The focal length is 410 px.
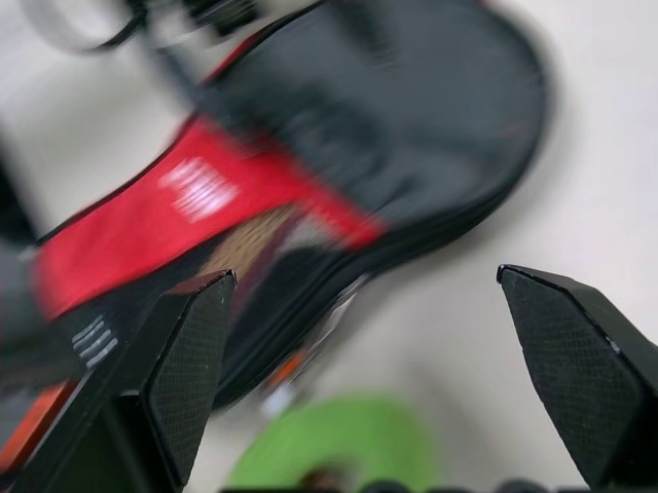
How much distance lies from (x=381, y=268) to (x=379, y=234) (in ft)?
0.049

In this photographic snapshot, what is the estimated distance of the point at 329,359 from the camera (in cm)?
19.0

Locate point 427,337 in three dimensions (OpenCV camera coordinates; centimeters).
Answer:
(4.8, 4.2, 18.8)

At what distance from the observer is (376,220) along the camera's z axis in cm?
18.3

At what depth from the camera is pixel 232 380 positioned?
163mm

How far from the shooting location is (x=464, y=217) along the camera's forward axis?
0.179 metres

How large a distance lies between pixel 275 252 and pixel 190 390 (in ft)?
0.359

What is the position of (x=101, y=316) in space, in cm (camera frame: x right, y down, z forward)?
(-10.7, 3.4, 19.4)

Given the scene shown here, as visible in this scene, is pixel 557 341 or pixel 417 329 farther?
pixel 417 329

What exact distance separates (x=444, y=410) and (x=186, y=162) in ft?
0.565

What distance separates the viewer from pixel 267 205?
7.56 inches

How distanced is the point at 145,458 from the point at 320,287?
11.2cm

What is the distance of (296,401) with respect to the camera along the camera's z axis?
18.1cm

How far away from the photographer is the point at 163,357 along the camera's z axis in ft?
0.210

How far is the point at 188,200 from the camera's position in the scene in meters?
0.203

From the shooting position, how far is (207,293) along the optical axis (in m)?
0.085

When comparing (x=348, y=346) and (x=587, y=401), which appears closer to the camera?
(x=587, y=401)

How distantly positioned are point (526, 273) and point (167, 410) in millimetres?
81

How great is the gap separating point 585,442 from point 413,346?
0.116 m

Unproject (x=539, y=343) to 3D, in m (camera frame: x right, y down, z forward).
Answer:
(0.047, 0.021, 0.088)

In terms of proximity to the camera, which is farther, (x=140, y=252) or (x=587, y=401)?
(x=140, y=252)
